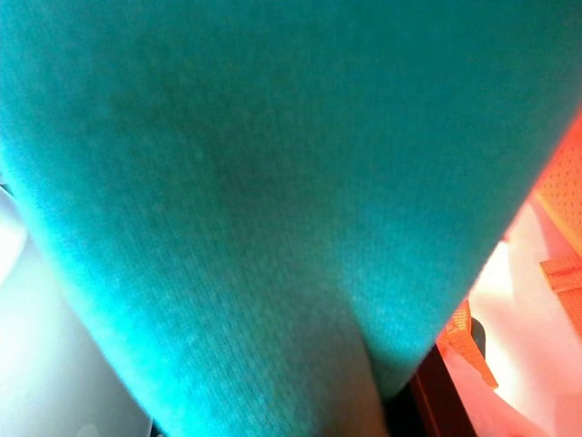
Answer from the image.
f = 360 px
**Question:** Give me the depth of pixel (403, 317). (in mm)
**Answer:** Depth: 60 millimeters.

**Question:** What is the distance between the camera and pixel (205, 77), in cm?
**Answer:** 5.1 centimeters from the camera.

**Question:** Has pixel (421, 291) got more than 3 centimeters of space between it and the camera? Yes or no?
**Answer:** Yes.

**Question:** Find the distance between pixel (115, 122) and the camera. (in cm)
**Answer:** Approximately 5.0 centimeters.

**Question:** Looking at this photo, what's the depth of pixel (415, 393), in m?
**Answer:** Roughly 0.060 meters from the viewpoint.

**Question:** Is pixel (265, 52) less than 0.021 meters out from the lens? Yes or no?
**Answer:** No.

